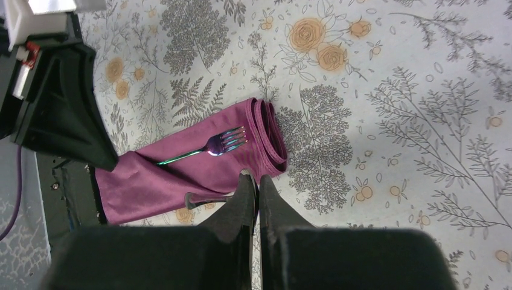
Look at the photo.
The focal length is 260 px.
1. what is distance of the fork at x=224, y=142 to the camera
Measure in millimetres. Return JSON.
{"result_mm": 294}
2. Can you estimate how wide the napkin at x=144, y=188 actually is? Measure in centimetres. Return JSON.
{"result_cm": 9}
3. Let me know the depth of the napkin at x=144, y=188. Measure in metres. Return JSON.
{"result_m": 0.33}
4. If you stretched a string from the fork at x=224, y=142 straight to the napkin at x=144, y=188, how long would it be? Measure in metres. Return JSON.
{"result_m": 0.13}
